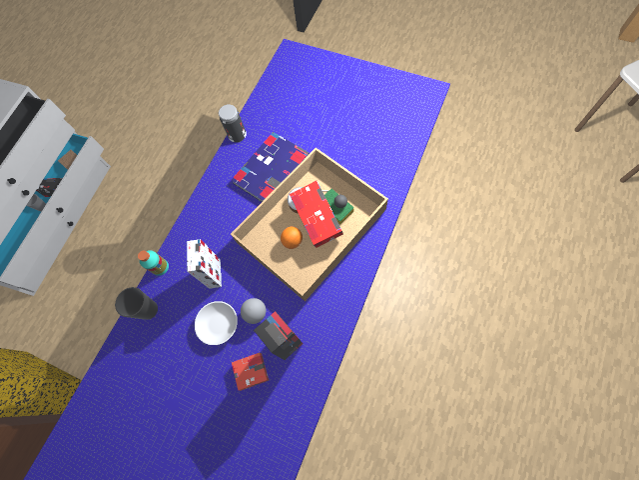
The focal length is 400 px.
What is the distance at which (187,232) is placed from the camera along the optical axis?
4.390 ft

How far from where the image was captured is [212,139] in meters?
2.522

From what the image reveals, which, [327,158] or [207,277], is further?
[327,158]

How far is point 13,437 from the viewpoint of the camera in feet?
5.337

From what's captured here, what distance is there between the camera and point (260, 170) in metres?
1.377

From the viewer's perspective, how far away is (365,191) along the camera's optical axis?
1.306 meters

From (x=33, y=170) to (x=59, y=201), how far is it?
0.178 metres

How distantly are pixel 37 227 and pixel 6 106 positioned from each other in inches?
21.97

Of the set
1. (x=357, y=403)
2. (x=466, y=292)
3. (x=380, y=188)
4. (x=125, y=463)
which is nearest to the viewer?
(x=125, y=463)

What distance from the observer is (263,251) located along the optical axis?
1291mm

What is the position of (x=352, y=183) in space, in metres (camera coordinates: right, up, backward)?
(0.110, 0.186, -1.329)

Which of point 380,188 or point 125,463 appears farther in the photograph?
point 380,188

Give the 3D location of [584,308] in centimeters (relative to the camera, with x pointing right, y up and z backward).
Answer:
(131.0, -33.8, -199.2)

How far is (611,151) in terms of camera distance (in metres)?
2.293

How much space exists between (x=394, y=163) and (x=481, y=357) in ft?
3.712

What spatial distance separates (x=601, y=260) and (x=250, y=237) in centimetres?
184.3

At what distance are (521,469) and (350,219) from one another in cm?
140.2

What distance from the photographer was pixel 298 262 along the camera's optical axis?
1.269 m

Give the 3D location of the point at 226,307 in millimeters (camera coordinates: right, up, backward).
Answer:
(-282, -204, -1219)

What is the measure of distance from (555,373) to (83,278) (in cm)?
248.3

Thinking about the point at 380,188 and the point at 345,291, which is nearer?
the point at 345,291

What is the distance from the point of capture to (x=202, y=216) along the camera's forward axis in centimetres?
135.6

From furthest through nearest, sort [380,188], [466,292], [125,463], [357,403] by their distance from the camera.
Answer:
[466,292]
[357,403]
[380,188]
[125,463]
